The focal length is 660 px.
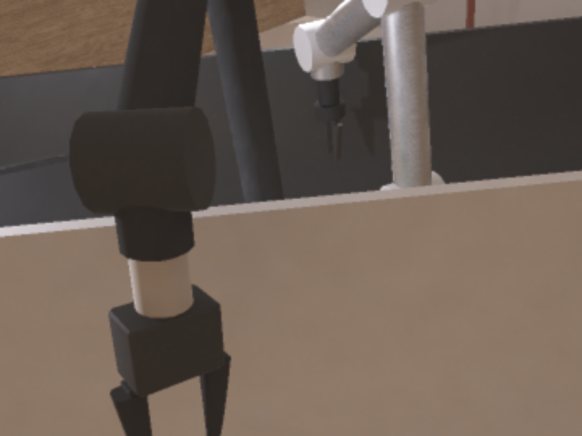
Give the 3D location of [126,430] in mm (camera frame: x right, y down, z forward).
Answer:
(-142, 184, 563)

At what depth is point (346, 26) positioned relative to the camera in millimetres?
1335

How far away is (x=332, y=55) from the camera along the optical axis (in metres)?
1.496

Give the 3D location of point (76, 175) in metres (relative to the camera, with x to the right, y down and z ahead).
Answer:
(-0.152, -0.030, 0.482)

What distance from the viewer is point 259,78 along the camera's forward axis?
886mm

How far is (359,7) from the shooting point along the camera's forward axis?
1.257 meters

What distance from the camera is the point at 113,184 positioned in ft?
1.575

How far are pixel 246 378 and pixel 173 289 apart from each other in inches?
13.95

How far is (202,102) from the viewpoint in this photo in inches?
69.14

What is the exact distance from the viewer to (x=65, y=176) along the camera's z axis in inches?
38.68

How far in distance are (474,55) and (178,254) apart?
1367 mm

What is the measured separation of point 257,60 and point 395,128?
45.8 cm

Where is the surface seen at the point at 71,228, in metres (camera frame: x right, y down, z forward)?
(-0.239, 0.012, 0.734)

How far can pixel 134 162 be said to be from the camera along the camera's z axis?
472 millimetres

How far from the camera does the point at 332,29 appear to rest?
139.3 centimetres
